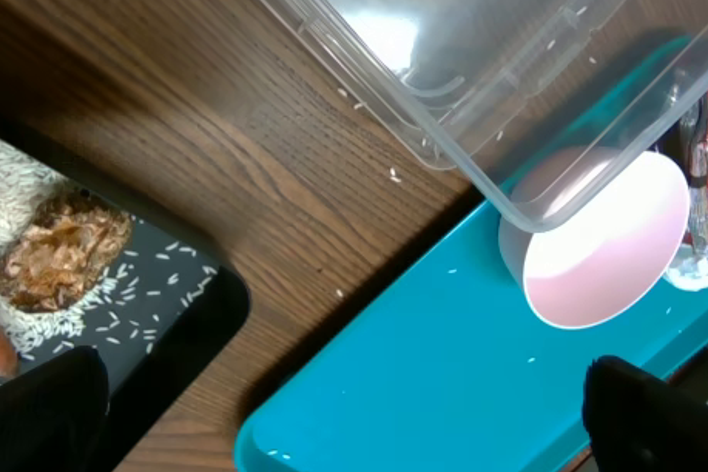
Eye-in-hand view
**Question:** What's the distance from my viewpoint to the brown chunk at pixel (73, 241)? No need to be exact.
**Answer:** 22 centimeters

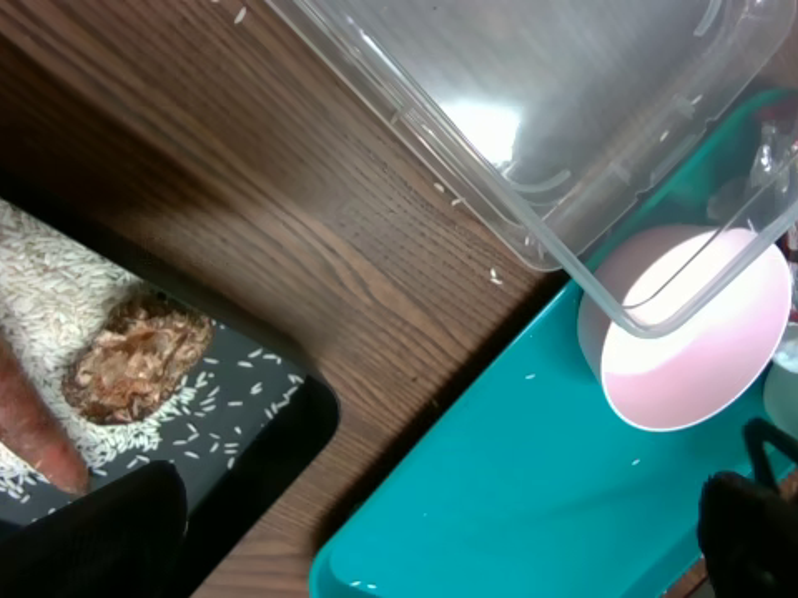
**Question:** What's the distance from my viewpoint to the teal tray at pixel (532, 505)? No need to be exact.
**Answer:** 37 centimeters

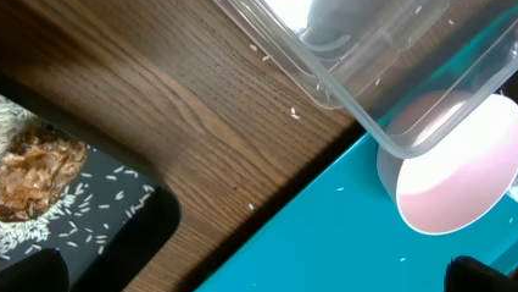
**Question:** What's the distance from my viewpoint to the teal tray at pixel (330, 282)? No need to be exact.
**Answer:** 38 centimeters

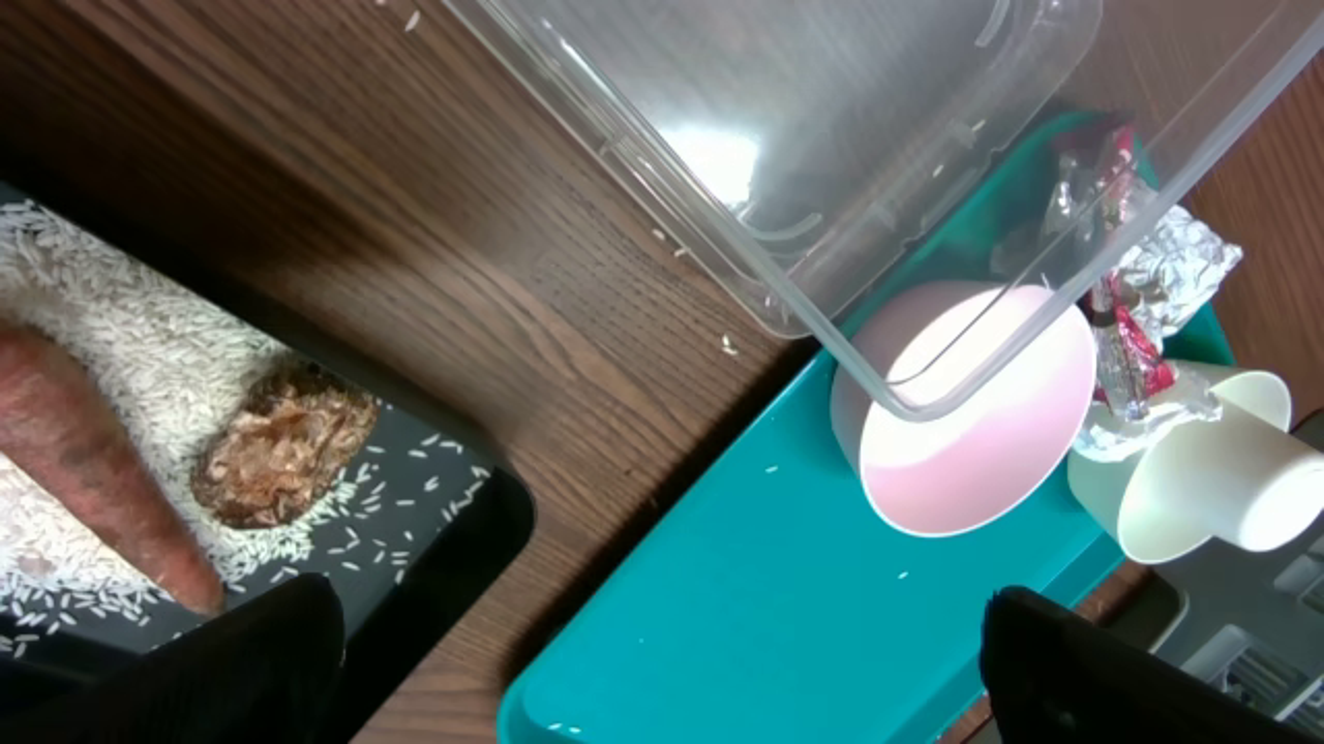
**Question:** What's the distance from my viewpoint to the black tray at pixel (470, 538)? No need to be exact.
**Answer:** 27 centimeters

